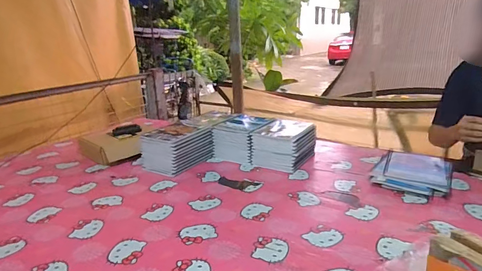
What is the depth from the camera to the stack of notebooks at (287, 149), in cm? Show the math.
Edge pixels: (250, 144), (315, 144)
Physical size across the line of sight ≈ 22.4 cm
Apparent size = 315 − 250 = 65 px
Focal length ≈ 330 px
Distance from the camera = focal length × physical size / apparent size = 330 × 22.4 / 65 = 113.7 cm
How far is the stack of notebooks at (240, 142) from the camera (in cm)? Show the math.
Edge pixels: (213, 157), (274, 119)
Physical size across the line of sight ≈ 26.7 cm
Apparent size = √((274 − 213)² + (157 − 119)²) = 72 px
Distance from the camera = focal length × physical size / apparent size = 330 × 26.7 / 72 = 122.4 cm
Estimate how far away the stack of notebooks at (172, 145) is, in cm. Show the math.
Edge pixels: (141, 160), (212, 137)
Physical size across the line of sight ≈ 26.2 cm
Apparent size = √((212 − 141)² + (160 − 137)²) = 75 px
Distance from the camera = focal length × physical size / apparent size = 330 × 26.2 / 75 = 115.3 cm
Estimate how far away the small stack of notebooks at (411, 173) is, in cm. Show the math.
Edge pixels: (373, 167), (451, 180)
Physical size across the line of sight ≈ 23.7 cm
Apparent size = √((451 − 373)² + (180 − 167)²) = 79 px
Distance from the camera = focal length × physical size / apparent size = 330 × 23.7 / 79 = 99.0 cm
